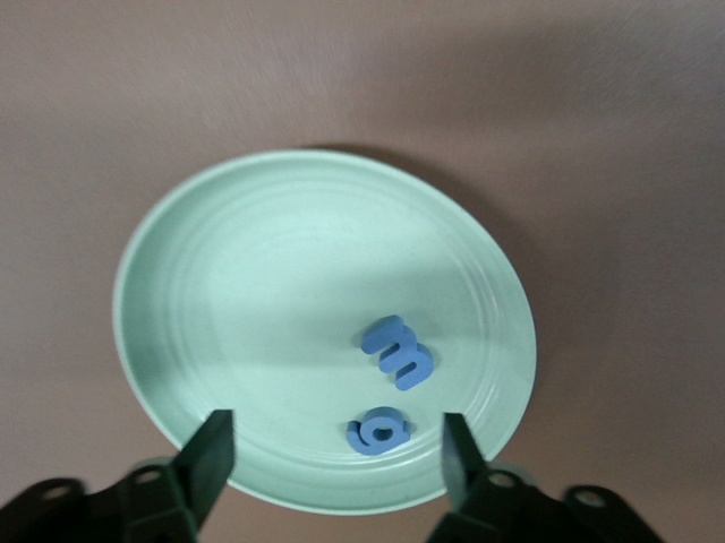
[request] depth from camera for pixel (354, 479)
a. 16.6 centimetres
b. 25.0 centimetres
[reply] b
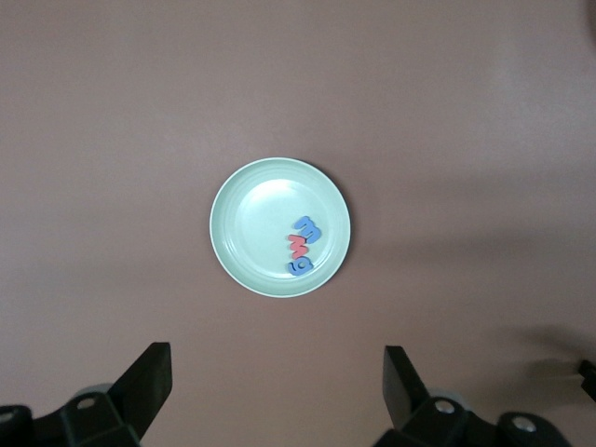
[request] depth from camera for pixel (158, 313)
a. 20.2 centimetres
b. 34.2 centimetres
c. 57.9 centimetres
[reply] c
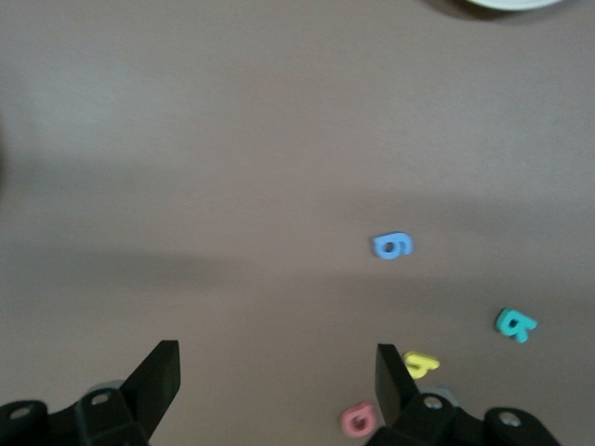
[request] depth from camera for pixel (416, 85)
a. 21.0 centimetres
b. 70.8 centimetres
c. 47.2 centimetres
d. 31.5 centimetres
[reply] d
